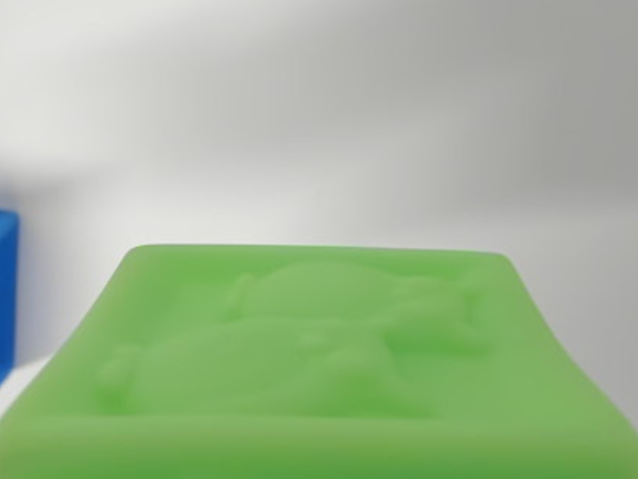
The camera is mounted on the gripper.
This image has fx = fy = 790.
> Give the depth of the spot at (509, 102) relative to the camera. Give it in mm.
It's 230mm away.
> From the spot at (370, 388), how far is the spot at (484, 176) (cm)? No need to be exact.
It comes to 17cm.
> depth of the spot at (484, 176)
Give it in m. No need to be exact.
It's 0.24m away.
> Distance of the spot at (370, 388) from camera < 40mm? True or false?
false
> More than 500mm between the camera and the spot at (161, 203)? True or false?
false
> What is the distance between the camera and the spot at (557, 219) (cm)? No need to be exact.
Approximately 24cm.
